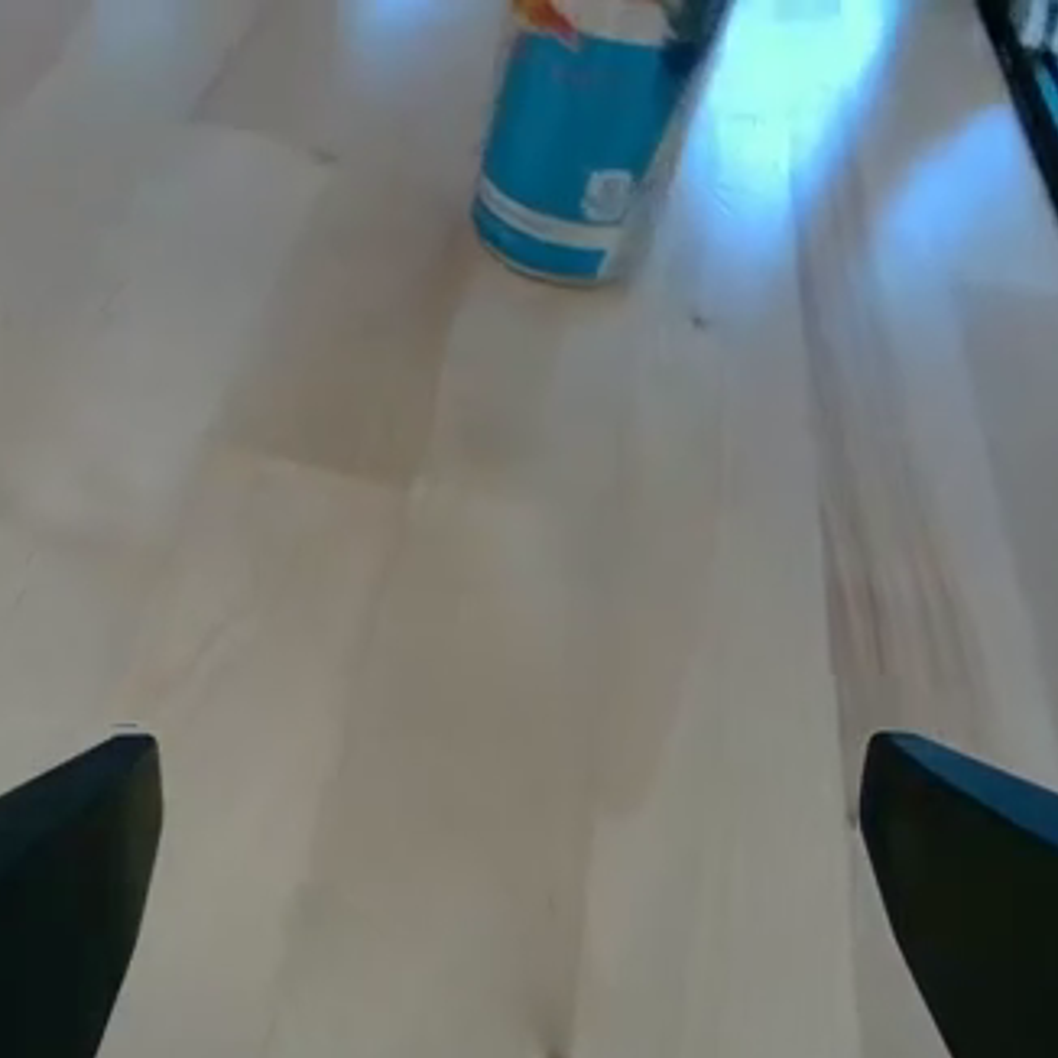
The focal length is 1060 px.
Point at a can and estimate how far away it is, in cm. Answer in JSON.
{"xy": [602, 53], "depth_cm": 24.2}
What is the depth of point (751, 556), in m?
0.234
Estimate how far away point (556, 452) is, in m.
0.246
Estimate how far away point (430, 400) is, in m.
0.251
